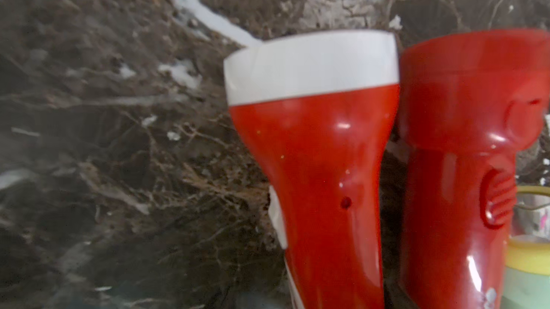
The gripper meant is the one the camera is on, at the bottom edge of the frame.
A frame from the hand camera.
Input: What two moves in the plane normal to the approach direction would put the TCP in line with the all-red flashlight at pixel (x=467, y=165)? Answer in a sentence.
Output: Translate 5.3 cm right and 4.8 cm up.
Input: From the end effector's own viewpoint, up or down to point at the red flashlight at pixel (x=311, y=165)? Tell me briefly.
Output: Up, toward the red flashlight at pixel (x=311, y=165).
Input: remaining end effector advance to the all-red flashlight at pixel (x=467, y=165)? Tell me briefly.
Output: Approximately 1.0 cm.
